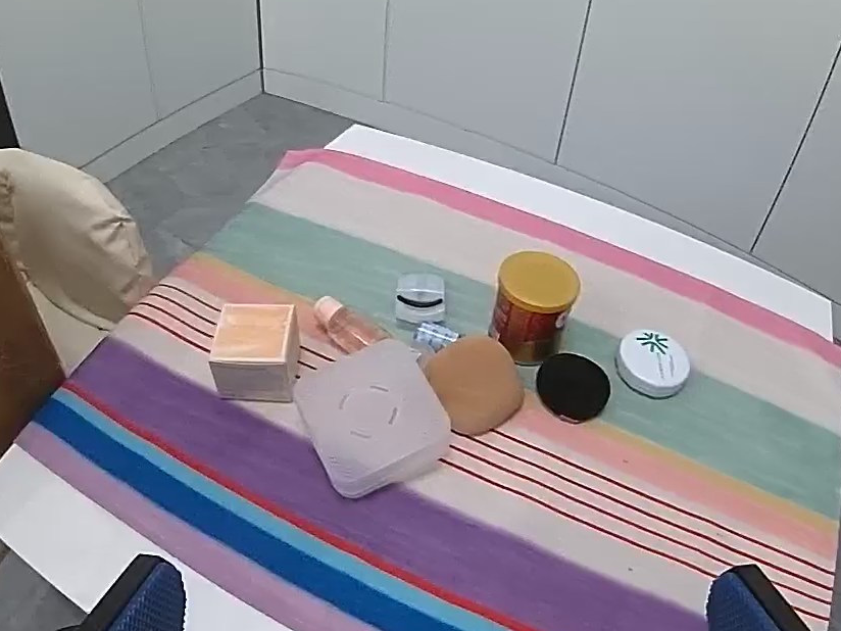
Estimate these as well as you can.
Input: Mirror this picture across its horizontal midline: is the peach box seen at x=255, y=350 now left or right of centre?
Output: left
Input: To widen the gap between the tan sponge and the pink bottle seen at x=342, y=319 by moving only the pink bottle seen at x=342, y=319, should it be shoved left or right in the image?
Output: left
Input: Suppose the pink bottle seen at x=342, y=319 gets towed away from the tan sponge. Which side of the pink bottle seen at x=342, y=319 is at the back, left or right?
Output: right
